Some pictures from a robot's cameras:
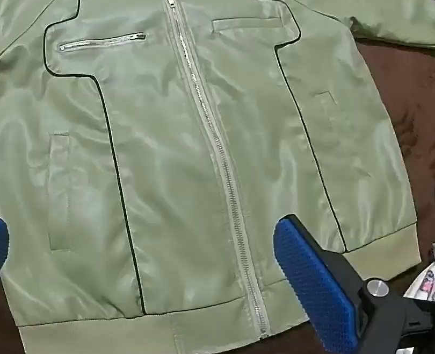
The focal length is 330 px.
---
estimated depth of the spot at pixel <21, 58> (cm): 34.1
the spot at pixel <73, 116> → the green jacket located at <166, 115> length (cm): 10.8
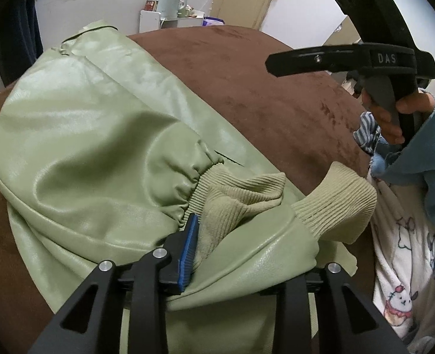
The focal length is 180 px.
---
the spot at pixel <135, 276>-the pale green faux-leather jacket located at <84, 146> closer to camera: spot at pixel <135, 276>
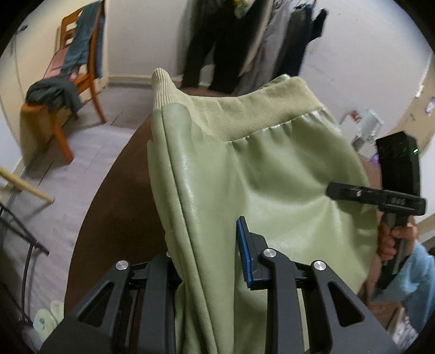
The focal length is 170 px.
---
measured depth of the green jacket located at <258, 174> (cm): 13.4
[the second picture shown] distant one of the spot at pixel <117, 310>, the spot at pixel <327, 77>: spot at pixel <327, 77>
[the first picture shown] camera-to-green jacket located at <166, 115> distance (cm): 37.1
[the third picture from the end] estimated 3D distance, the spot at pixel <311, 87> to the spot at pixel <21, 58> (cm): 38.7
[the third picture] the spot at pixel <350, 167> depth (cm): 14.4
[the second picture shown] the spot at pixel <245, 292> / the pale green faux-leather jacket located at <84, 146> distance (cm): 15.6
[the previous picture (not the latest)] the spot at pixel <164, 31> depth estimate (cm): 37.7
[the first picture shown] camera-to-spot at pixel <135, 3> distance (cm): 41.6
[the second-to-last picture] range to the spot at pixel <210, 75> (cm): 31.1
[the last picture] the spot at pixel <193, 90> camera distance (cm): 39.1
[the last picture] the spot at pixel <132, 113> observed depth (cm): 98.0
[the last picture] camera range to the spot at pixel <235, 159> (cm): 13.8
